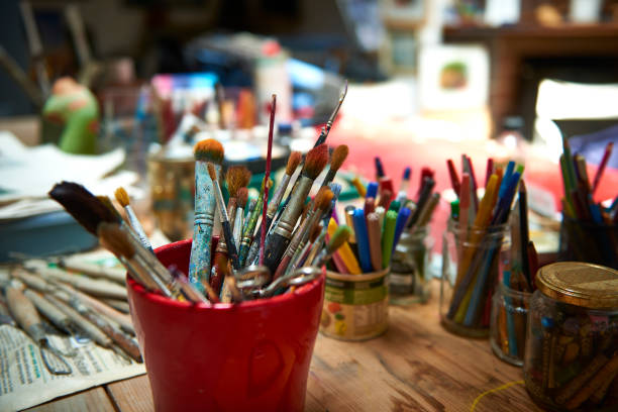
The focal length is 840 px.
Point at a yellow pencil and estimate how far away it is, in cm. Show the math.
Pixel: (476, 240)
Opposite edges: (457, 322), (493, 174)
Size in pixels = sqrt((493 - 457)^2 + (322 - 174)^2) = 152 px
Real size ≈ 13.7 cm
Depth = focal length * real size / size in pixels = 840 * 13.7 / 152 = 75.7 cm
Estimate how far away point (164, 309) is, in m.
0.579
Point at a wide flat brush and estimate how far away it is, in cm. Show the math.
Pixel: (203, 211)
Opposite edges: (199, 288), (211, 138)
Size in pixels = sqrt((211 - 199)^2 + (288 - 138)^2) = 150 px
Real size ≈ 11.8 cm
Depth = focal length * real size / size in pixels = 840 * 11.8 / 150 = 66.1 cm
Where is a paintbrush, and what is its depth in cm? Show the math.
Pixel: (266, 178)
Opposite edges: (260, 265), (274, 95)
Size in pixels = sqrt((274 - 260)^2 + (265 - 95)^2) = 171 px
Real size ≈ 13.1 cm
Depth = focal length * real size / size in pixels = 840 * 13.1 / 171 = 64.4 cm
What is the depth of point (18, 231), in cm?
93.1
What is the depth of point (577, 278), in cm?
65.1
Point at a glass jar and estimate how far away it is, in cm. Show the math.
Pixel: (471, 276)
Opposite edges: (460, 334), (478, 228)
Size in pixels = sqrt((478 - 460)^2 + (334 - 228)^2) = 108 px
Real size ≈ 9.8 cm
Depth = focal length * real size / size in pixels = 840 * 9.8 / 108 = 76.2 cm
